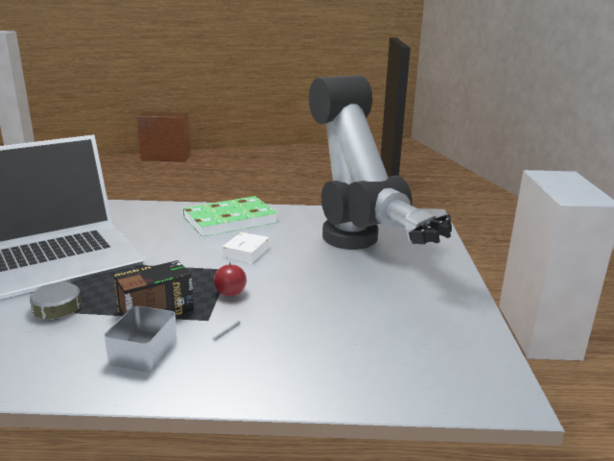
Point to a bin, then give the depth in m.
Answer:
(141, 330), 1.006 m

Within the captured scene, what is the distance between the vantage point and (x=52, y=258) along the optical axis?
1227 mm

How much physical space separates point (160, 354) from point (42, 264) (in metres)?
0.438

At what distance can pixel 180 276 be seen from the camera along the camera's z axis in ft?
3.393

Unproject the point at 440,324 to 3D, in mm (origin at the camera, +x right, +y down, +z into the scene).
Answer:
(244, 171, 1053)

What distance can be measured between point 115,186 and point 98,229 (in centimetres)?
244.5

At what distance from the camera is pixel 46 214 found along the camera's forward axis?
1.329 m

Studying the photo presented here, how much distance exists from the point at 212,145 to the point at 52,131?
1.164 meters

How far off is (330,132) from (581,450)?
1.207 m

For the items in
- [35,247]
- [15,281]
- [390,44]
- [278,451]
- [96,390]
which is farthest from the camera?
[390,44]

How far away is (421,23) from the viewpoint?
4668mm

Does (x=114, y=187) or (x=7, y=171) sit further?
(x=114, y=187)

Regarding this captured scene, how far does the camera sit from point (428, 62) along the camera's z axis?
15.195 feet

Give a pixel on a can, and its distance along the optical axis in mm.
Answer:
(55,301), 1027 mm

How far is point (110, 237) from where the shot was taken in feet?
4.380

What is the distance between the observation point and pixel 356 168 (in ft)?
4.160

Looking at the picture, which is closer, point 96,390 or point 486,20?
point 96,390

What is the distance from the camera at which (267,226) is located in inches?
57.14

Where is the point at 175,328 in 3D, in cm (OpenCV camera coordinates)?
(-22.2, 16.6, 97.1)
